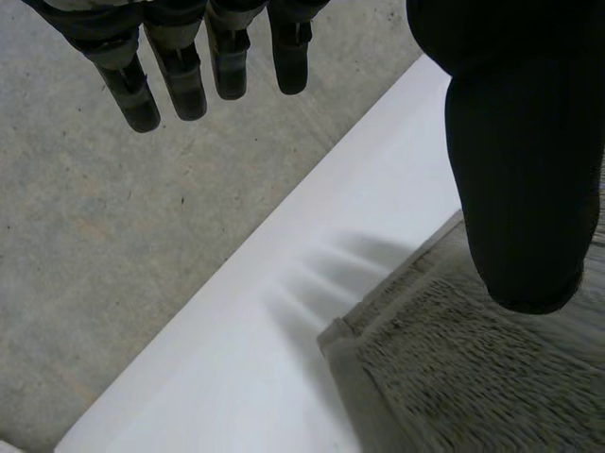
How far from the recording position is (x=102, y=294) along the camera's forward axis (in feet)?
1.560

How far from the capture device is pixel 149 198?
0.482 meters

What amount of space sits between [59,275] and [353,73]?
0.489m

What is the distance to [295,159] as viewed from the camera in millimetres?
542

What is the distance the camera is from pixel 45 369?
1.520 ft

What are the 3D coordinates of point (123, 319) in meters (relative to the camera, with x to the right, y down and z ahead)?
(-0.238, 0.119, 0.487)

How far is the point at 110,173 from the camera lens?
463mm

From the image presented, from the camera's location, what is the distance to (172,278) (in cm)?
50.2

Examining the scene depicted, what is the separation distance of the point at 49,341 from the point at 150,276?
0.142 meters

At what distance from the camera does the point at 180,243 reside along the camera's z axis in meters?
0.501

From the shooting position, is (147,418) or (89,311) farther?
(89,311)

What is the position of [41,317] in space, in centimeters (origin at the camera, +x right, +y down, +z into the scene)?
(-32.5, 10.9, 45.5)

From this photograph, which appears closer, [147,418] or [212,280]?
[147,418]

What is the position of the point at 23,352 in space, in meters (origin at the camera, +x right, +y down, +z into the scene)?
(-0.345, 0.152, 0.453)

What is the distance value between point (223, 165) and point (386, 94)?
269 mm

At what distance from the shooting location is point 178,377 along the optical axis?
34.9 centimetres

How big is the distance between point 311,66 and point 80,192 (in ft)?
1.156

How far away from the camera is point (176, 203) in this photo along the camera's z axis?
0.493 metres

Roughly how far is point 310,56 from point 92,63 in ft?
0.931

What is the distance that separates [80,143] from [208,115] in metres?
0.159
